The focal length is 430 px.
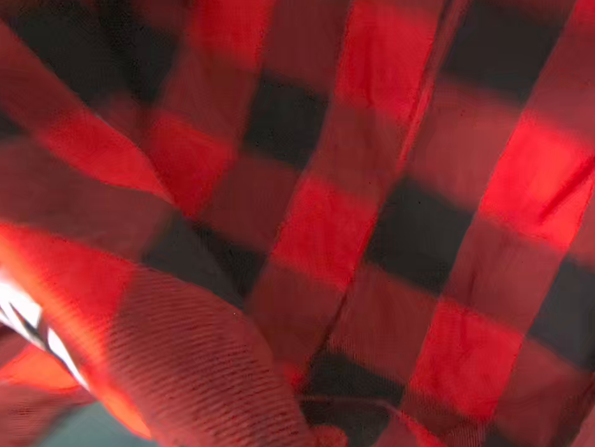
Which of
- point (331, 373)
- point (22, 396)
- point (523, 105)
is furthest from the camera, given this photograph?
point (22, 396)

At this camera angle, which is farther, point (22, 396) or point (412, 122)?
point (22, 396)

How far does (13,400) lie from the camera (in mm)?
237

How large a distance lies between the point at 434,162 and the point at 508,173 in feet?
0.100

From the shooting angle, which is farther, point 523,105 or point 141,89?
point 141,89

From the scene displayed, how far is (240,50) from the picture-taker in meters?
0.198

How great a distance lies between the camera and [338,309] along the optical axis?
198 mm

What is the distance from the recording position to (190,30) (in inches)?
7.89

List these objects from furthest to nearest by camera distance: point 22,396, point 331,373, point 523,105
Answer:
1. point 22,396
2. point 331,373
3. point 523,105

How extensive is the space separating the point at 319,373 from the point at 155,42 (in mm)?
160

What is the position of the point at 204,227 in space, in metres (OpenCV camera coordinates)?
(-0.042, 0.002, 0.198)

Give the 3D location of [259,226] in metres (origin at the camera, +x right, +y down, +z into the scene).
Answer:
(-0.017, 0.001, 0.199)

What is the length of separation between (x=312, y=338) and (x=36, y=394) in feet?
0.517

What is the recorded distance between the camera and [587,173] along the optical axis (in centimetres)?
16.8

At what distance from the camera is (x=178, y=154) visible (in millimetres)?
200

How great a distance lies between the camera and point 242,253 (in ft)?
0.649

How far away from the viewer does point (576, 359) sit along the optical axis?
0.177 m

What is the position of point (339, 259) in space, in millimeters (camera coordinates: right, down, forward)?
(20, 16, 198)

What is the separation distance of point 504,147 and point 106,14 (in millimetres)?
183

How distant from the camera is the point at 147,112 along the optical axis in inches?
7.93

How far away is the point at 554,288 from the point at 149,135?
7.45 inches

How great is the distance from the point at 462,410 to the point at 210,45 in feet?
0.637

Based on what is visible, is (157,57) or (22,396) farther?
(22,396)
